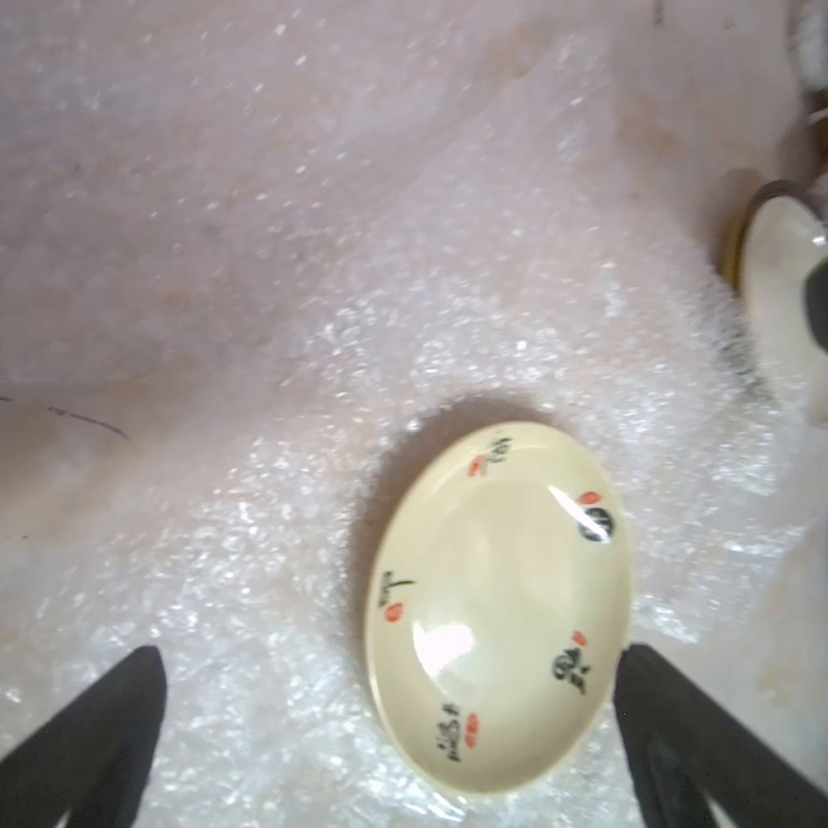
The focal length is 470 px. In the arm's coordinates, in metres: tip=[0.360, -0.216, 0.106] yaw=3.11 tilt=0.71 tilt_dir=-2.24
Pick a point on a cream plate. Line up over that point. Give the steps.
Cream plate: pixel (500, 610)
Going straight down, the gripper lands at: (278, 571)
Offset right in the image ≈ 0.108 m
Offset up in the image ≈ -0.029 m
Image right, in the arm's axes = (cos(yaw), sin(yaw)) = (cos(3.11), sin(3.11)) = (-1.000, 0.032)
Image up, in the arm's axes = (-sin(yaw), cos(yaw)) = (-0.032, -1.000)
Move = offset right × image right + offset up × image up = 0.108 × (-1.000, 0.032) + (-0.029) × (-0.032, -1.000) = (-0.107, 0.032) m
Goal = tip + move = (0.360, -0.216) + (-0.107, 0.032) = (0.253, -0.184) m
Length of the move = √((-0.107)² + 0.032²) = 0.112 m
Lined up already (within 0.02 m)? 0.112 ≥ 0.02, so no
